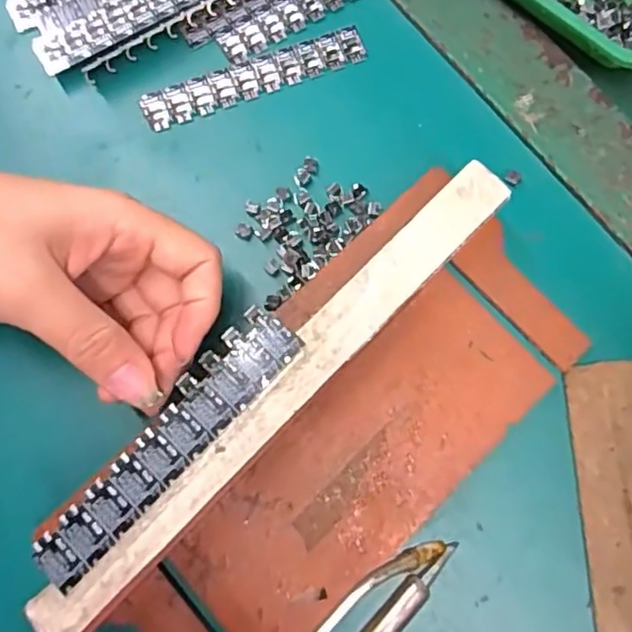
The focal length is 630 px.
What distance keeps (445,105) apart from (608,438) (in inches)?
6.35

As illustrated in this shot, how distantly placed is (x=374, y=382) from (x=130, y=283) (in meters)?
0.105

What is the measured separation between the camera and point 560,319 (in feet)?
0.868

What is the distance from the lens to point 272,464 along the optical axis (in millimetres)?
260

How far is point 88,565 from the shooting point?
225 mm

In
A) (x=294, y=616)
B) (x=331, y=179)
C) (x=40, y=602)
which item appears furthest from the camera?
(x=331, y=179)

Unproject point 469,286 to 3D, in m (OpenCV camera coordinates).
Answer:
(0.066, -0.013, 0.267)

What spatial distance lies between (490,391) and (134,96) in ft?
0.689

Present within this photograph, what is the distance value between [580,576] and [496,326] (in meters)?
0.099

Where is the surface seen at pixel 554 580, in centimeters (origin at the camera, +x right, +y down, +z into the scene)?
(9.3, 10.0, 25.5)

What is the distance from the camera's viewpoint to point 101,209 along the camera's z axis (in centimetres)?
22.1

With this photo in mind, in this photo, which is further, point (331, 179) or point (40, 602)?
point (331, 179)

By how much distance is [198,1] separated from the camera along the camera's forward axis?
0.948 feet

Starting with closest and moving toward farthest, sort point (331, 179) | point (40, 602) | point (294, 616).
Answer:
point (40, 602) < point (294, 616) < point (331, 179)

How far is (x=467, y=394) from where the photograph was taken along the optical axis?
0.854 ft

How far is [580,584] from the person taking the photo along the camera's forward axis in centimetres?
25.4

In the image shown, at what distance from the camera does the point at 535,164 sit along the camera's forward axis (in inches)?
10.89

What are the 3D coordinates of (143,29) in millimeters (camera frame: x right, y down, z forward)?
(-82, -137, 286)

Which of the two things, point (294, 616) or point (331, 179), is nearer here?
point (294, 616)

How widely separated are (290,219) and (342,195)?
0.026 m

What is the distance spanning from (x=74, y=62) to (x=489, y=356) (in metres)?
0.232

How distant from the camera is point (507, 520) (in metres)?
0.259

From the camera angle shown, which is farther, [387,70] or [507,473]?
[387,70]
